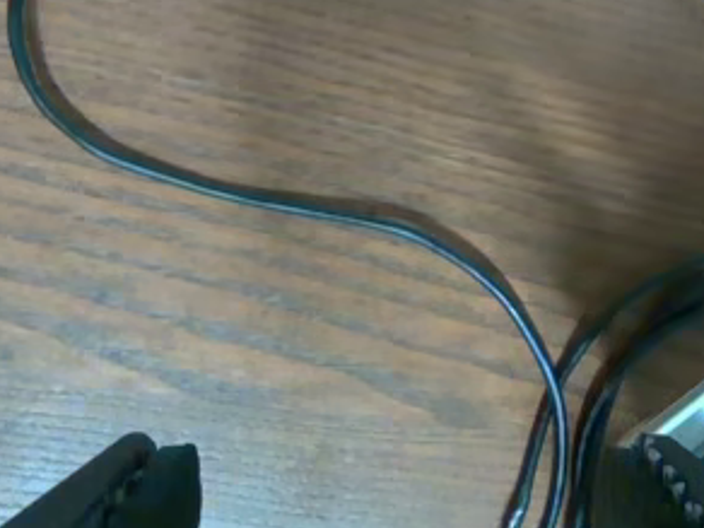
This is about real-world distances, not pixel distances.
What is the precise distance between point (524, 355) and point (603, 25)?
13.2 centimetres

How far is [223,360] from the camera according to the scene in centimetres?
27.0

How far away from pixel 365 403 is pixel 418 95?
0.368ft

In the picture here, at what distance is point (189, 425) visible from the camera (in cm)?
26.7

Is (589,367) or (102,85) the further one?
(589,367)

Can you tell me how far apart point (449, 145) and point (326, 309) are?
74 millimetres

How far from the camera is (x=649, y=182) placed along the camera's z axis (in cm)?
29.7

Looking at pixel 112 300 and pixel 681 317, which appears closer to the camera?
pixel 112 300

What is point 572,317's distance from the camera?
0.952 feet

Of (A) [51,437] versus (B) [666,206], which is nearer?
(A) [51,437]

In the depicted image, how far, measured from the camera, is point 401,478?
10.95 inches

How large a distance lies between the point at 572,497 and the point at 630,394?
0.044 m

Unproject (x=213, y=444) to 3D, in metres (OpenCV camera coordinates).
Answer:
(-0.046, 0.060, 0.268)

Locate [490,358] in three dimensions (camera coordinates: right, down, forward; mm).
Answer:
(50, 34, 285)

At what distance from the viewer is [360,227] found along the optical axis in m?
0.279

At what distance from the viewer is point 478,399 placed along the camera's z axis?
28.3 cm

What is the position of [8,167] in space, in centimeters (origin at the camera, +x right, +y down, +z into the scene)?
(-11.2, -3.2, 26.1)

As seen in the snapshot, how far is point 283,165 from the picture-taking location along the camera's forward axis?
27.5 centimetres

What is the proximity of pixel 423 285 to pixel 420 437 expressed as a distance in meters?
0.053

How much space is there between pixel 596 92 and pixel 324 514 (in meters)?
0.185

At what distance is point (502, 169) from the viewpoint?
0.944 ft
